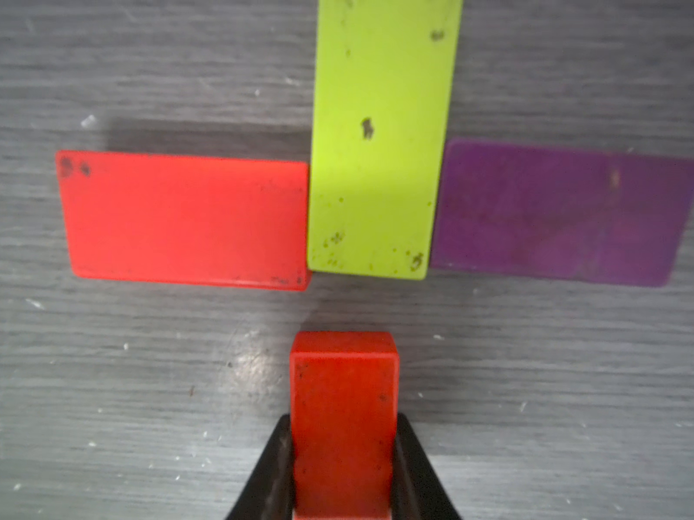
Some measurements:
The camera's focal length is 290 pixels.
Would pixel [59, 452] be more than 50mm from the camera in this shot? Yes.
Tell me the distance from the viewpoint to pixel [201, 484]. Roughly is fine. 102mm.
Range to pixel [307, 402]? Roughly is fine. 78mm.
